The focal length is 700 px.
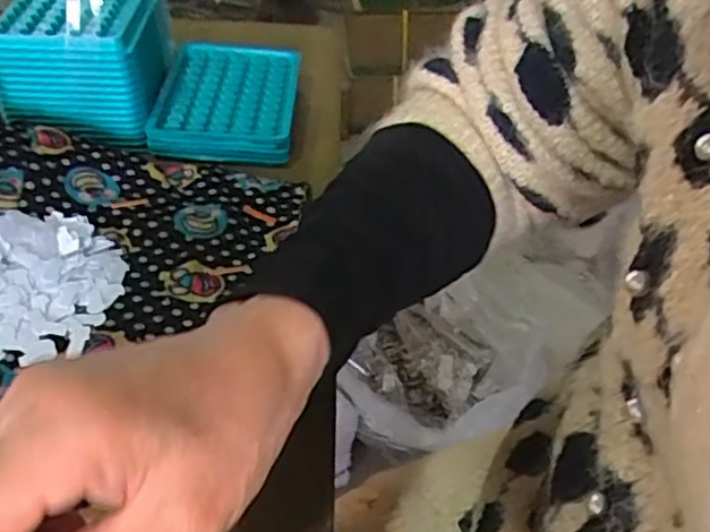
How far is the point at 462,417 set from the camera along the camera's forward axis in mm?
1005

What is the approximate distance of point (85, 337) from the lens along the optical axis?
0.34 metres

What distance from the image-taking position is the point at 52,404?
17.5cm

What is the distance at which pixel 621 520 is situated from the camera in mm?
202

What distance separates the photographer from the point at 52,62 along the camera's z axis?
435 mm

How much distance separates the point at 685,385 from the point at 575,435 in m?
0.10

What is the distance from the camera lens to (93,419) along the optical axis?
176mm

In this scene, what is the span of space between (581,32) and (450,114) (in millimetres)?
71

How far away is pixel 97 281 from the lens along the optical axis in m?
0.36

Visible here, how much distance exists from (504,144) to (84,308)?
0.22m

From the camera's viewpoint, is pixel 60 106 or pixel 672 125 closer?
pixel 672 125

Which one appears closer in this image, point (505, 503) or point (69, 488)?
point (69, 488)

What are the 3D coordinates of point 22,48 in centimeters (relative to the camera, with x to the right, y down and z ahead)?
(-20.9, -13.7, 43.1)

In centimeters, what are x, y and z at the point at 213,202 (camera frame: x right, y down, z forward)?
(-8.6, -3.9, 42.2)

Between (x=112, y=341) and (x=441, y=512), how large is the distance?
0.20 m

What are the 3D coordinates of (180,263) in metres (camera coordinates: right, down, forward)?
(-0.097, -0.002, 0.382)

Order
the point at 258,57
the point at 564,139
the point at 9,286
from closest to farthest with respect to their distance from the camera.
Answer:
1. the point at 564,139
2. the point at 9,286
3. the point at 258,57

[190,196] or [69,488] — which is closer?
[69,488]

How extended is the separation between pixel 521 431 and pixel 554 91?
165mm

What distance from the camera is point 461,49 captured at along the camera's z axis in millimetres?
336

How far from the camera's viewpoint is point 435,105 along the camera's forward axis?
13.42 inches

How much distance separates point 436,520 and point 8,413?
25.4 centimetres

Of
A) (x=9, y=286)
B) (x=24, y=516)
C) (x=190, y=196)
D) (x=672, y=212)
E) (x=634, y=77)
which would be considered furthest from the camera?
(x=190, y=196)
